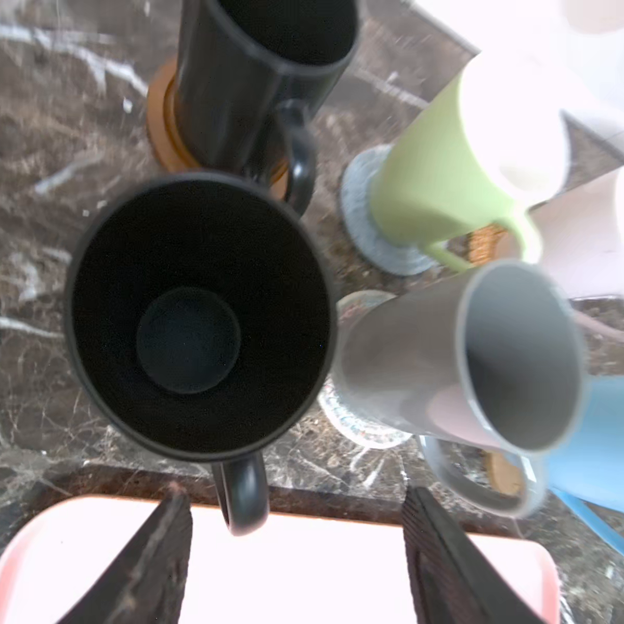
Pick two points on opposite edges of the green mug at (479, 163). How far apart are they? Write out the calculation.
Actual size ≈ 9.2 cm
Endpoints: (404, 131), (553, 195)
Size in pixels = √((553 - 404)² + (195 - 131)²) = 162 px
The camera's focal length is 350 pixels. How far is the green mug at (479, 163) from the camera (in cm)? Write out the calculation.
Depth = focal length · actual size / size in pixels = 350 · 9.2 / 162 = 19.9 cm
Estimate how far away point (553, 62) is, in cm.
40.9
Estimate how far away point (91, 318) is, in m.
0.12
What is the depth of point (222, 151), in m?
0.20
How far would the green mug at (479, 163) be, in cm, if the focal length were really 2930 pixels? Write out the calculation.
Depth = focal length · actual size / size in pixels = 2930 · 9.2 / 162 = 166.4 cm
